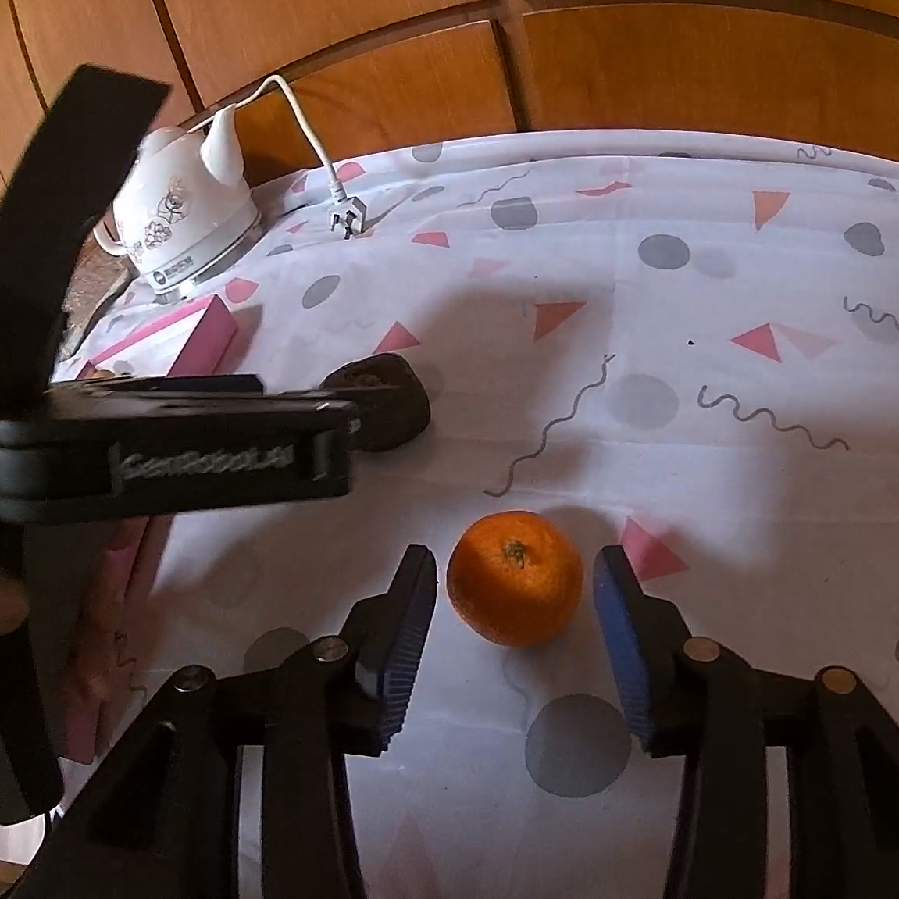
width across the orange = 38 mm
